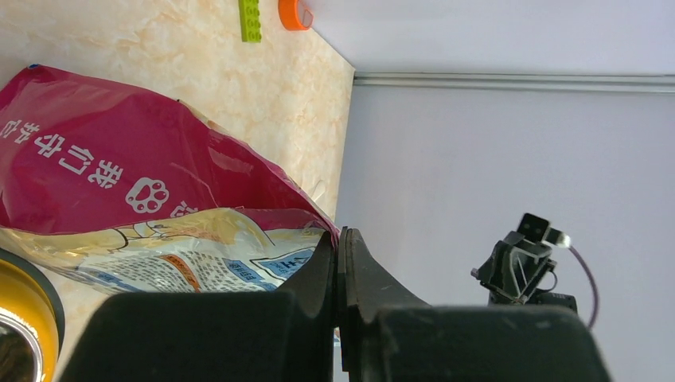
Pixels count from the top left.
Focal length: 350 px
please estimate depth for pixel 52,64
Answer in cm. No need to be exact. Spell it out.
twenty-nine centimetres

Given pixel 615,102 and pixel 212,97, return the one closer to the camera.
pixel 212,97

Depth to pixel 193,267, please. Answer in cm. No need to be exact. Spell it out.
sixteen centimetres

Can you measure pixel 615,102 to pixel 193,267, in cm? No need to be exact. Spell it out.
ninety centimetres

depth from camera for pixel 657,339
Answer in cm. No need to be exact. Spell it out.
seventy centimetres

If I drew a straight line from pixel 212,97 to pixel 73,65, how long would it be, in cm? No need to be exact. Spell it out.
seventeen centimetres

